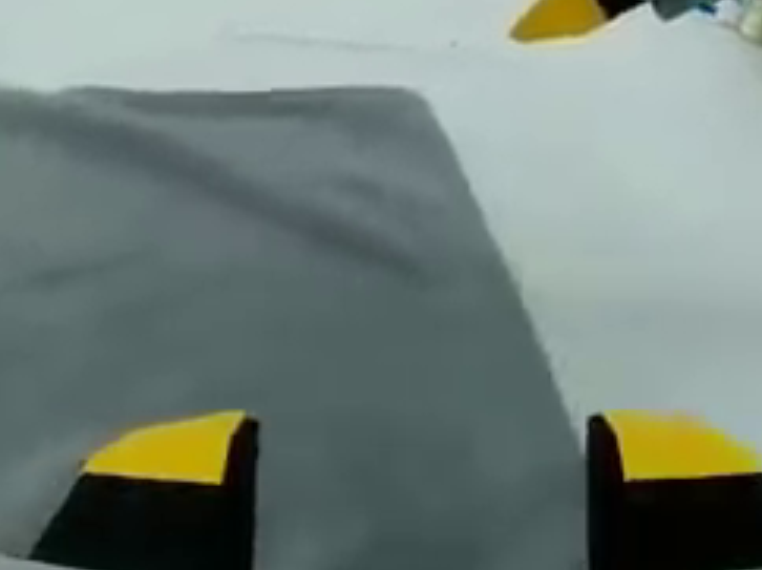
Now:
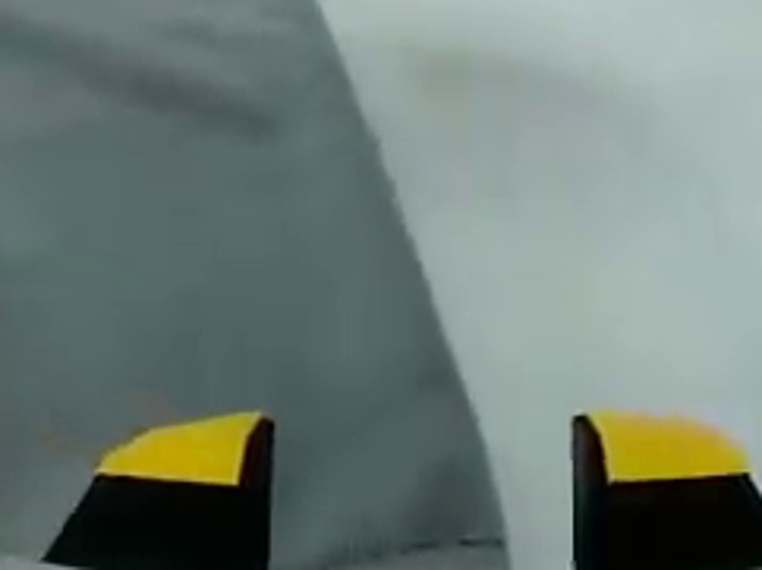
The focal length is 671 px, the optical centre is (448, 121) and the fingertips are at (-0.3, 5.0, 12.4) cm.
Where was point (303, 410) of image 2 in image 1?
[437, 506]
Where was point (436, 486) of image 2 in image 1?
[545, 565]
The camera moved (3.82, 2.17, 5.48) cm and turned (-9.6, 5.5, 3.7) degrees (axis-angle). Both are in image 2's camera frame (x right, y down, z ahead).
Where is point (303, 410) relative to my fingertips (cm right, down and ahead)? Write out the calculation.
In image 1: (437, 506)
Lens distortion: too large to triangulate
Estimated depth ≈ 17.1 cm
Right of the camera ≈ -4.0 cm
Down from the camera ≈ 8.0 cm
From the fingertips = (right, down, depth) - fingertips = (-4.0, 8.0, 17.1) - (-0.3, 5.0, 12.4) = (-3.7, 3.0, 4.7) cm
Between the fingers? no
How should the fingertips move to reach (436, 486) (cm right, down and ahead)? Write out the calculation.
In image 1: (545, 565)
Lens distortion: too large to triangulate
Estimated depth ≈ 16.1 cm
Right of the camera ≈ -0.3 cm
Down from the camera ≈ 9.8 cm
From the fingertips = (right, down, depth) - fingertips = (-0.3, 9.8, 16.1) - (-0.3, 5.0, 12.4) = (0.0, 4.8, 3.7) cm
Between the fingers? no
